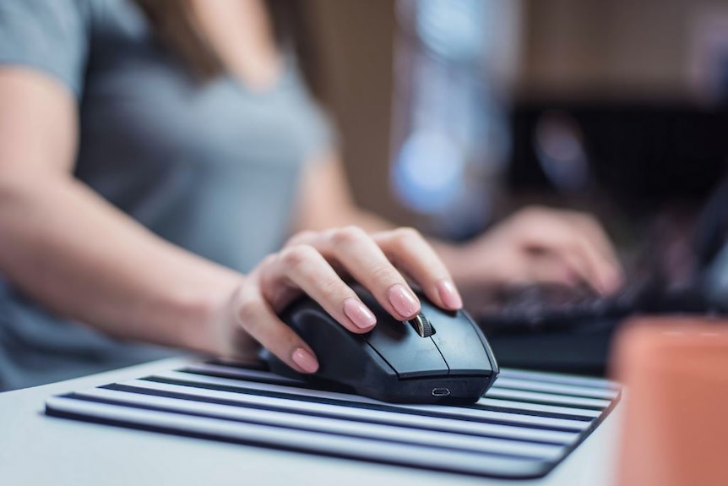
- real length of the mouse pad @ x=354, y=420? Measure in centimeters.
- 20.7 centimeters
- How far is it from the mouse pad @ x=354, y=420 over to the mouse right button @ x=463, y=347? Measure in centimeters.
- 7.4 centimeters
